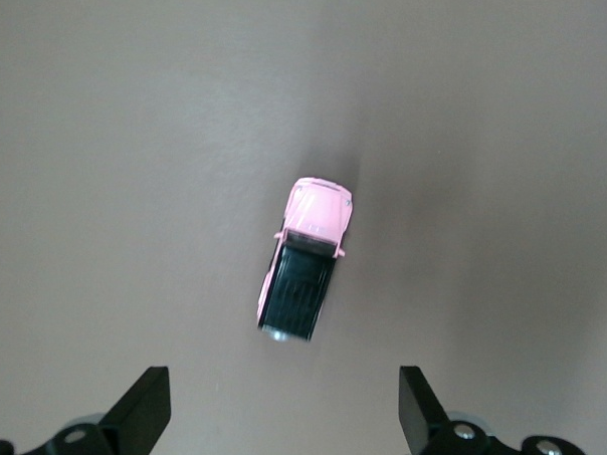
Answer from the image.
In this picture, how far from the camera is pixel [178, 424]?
About 36.7 centimetres.

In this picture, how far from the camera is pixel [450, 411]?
About 36.7 centimetres.

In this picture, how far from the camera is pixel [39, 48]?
About 30.8 centimetres.

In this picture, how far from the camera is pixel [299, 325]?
About 30.2 centimetres.

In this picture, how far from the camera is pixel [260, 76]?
About 31.4 centimetres.

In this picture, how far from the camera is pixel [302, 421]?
About 36.8 centimetres.

